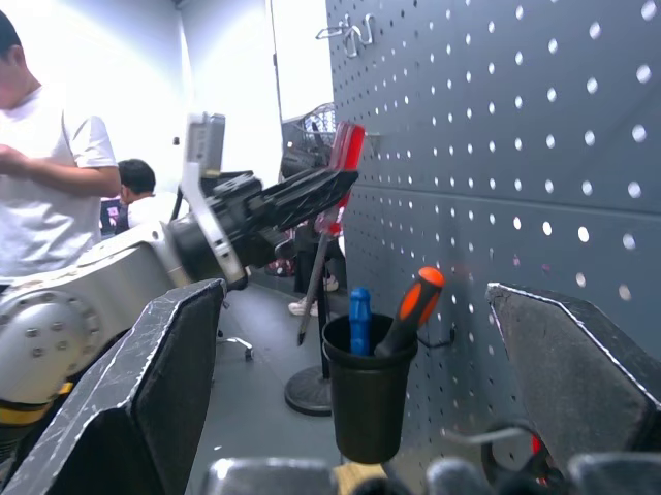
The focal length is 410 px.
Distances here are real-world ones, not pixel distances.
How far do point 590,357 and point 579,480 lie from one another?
0.084 feet

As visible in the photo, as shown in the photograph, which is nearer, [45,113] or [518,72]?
[518,72]

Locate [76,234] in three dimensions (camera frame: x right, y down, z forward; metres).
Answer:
(-0.674, -0.038, 1.089)

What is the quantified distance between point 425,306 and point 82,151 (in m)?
1.038

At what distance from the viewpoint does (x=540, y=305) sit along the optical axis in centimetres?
8.4

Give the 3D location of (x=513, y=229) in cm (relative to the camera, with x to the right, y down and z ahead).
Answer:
(13.0, -1.3, 28.1)

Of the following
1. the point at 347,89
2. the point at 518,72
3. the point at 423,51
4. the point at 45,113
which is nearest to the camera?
the point at 518,72

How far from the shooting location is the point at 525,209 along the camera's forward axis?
0.878 feet

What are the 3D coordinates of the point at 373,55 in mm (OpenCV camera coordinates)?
(54, -222, 462)

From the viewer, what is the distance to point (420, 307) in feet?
1.150

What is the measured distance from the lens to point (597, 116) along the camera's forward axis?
210 mm

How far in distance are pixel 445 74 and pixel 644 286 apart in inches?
8.63

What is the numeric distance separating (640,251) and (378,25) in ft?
1.188

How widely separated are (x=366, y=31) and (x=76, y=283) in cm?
41.7

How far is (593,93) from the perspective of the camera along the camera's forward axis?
0.693 ft

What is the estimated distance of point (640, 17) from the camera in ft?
0.609

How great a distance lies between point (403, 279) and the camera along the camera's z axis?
460mm

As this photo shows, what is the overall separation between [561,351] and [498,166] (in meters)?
0.238

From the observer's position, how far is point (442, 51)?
1.093 feet

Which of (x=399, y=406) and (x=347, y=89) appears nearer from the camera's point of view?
(x=399, y=406)

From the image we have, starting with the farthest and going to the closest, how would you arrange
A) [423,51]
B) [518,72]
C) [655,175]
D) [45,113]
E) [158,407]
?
[45,113] → [423,51] → [518,72] → [655,175] → [158,407]

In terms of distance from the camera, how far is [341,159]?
32.2 cm
